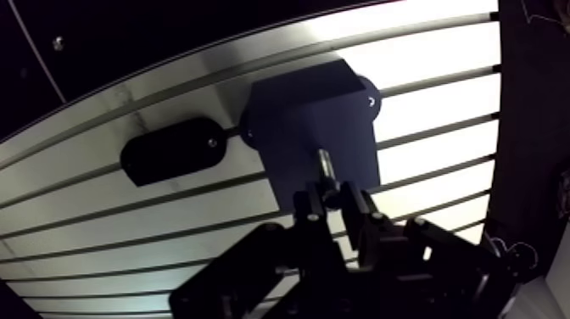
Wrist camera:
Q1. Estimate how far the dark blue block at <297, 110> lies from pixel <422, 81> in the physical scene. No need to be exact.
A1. 14 cm

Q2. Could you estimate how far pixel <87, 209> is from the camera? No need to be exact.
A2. 32 cm

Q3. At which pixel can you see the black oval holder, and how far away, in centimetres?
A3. <170, 151>, 27 cm

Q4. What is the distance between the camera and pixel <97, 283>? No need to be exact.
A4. 40 cm

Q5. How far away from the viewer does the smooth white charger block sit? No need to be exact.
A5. no smooth white charger block in this image

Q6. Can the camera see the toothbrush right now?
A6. no

